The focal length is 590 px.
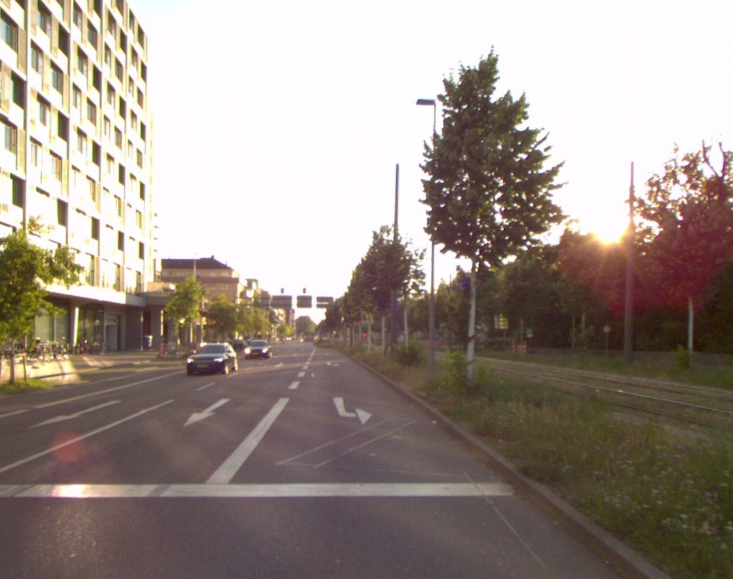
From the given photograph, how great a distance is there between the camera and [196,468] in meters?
7.48

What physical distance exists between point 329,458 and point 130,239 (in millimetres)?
47401

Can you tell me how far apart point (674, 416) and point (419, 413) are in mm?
4988

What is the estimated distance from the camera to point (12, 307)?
18.0 m

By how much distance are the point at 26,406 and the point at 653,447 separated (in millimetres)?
14423

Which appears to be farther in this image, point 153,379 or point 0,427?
point 153,379

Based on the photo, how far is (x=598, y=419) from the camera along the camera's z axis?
10.6 m

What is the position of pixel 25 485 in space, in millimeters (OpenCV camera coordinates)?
(-4114, 2345, 6482)

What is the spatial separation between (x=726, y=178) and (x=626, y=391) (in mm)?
36892

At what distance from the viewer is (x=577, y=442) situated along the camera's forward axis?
310 inches

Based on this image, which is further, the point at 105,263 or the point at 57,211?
the point at 105,263

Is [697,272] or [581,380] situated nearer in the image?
[581,380]

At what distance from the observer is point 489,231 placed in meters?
13.3

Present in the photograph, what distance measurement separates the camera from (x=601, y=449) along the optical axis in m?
7.16

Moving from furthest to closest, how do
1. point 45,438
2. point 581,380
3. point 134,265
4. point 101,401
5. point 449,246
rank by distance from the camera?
point 134,265
point 581,380
point 101,401
point 449,246
point 45,438

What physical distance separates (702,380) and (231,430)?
55.1ft

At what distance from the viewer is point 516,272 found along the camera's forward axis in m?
44.8

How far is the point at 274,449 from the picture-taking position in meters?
8.78

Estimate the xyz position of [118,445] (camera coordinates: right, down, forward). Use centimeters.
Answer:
(-412, 255, 909)

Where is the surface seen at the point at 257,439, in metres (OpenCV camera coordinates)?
(-1.89, 2.52, 9.57)

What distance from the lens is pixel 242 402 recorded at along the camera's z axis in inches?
601

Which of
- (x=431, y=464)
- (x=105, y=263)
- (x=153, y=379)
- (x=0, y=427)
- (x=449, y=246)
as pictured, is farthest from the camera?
(x=105, y=263)

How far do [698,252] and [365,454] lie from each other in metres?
20.5
